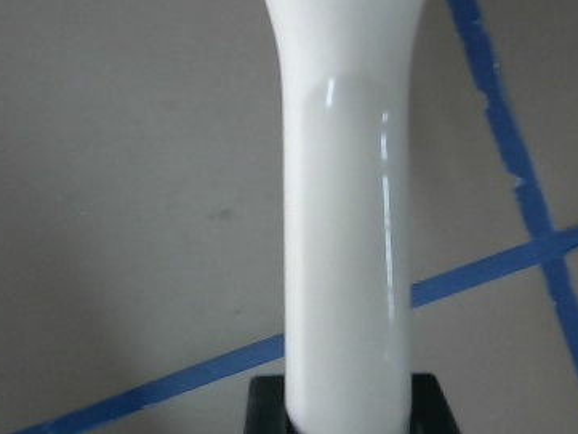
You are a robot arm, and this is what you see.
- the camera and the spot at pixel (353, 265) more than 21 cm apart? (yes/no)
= No
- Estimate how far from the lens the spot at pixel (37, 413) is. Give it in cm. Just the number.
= 30.8
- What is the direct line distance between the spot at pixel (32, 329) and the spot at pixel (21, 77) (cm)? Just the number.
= 9.9
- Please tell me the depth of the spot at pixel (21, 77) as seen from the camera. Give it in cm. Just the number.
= 26.2
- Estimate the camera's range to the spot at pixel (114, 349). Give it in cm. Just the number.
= 29.8
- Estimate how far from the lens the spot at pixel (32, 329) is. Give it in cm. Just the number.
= 29.6
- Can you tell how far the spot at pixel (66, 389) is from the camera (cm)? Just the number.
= 30.4
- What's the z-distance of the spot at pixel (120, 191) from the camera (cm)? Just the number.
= 27.6
